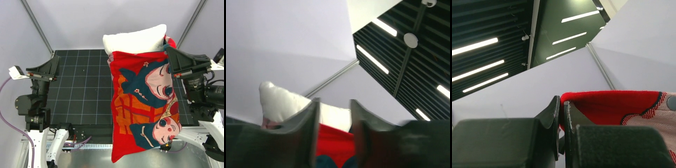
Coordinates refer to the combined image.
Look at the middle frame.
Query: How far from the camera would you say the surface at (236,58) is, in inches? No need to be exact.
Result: 24 inches
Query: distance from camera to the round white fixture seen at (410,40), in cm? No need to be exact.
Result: 173 centimeters
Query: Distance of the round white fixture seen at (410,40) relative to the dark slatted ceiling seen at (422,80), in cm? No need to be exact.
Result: 71 centimeters
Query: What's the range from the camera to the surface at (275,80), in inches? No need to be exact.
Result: 33 inches
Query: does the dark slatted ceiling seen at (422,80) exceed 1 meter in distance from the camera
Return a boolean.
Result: True
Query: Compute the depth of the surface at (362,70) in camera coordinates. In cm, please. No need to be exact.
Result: 109 centimeters
